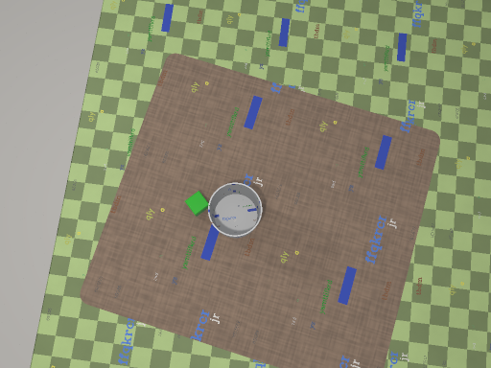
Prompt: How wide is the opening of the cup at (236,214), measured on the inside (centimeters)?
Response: 6

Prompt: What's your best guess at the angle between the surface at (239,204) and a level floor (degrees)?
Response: 0

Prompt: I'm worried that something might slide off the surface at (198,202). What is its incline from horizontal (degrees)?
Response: 0

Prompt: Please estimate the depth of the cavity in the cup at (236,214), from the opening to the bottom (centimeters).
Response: 7

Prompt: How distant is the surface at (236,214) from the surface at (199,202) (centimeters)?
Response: 5

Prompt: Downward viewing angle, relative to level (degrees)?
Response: 81

